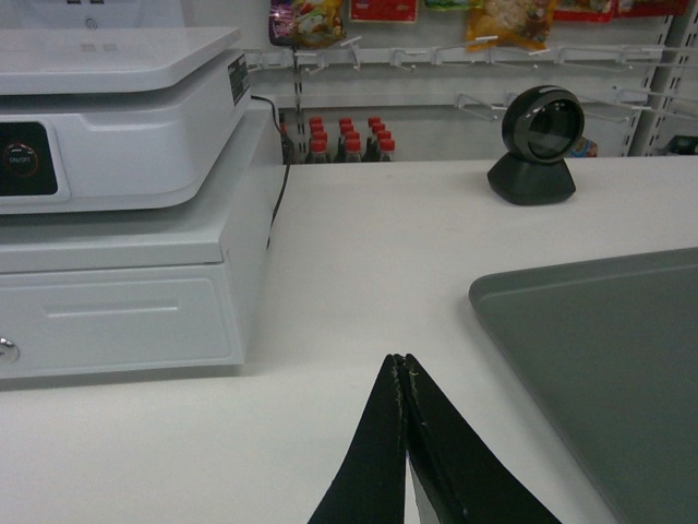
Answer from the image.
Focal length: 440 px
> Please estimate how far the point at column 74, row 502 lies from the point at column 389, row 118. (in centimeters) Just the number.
107.7
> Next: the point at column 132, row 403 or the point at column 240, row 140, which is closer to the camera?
point at column 132, row 403
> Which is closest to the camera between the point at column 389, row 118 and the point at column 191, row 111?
point at column 191, row 111
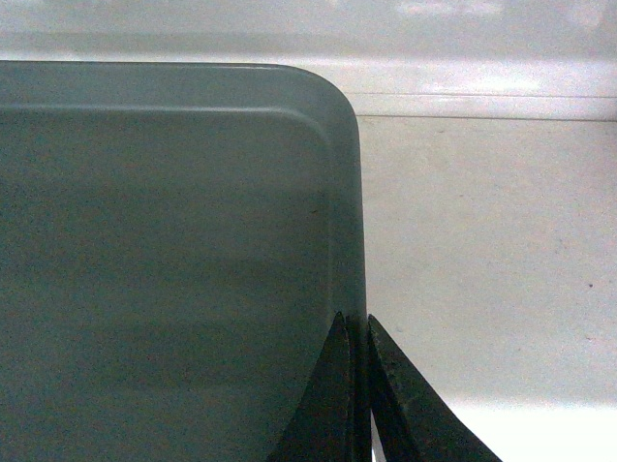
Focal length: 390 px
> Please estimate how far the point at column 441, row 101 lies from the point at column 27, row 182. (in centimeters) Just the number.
27.1
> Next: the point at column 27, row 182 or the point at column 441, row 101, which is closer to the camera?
point at column 27, row 182
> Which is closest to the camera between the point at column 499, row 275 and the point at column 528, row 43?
point at column 499, row 275
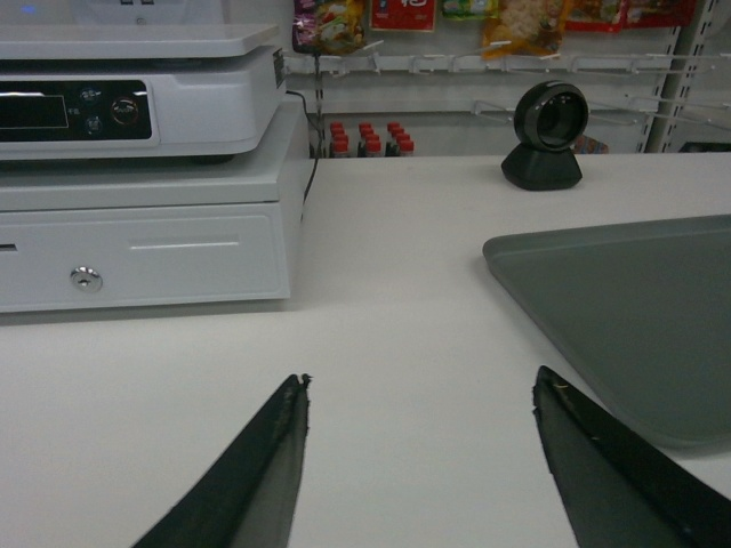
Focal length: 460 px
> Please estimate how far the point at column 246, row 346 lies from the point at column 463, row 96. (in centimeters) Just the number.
105.9
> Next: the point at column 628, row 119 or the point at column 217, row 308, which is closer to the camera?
point at column 217, row 308
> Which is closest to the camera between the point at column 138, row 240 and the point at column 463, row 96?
point at column 138, row 240
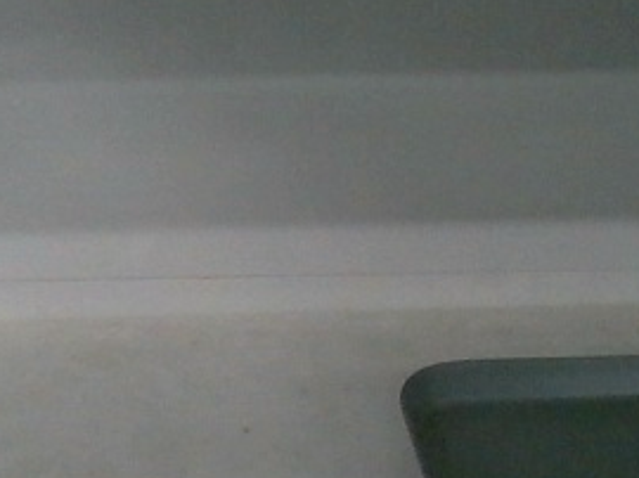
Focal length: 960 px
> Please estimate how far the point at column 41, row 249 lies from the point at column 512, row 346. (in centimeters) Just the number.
24.4
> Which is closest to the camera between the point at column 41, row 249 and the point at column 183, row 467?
point at column 183, row 467
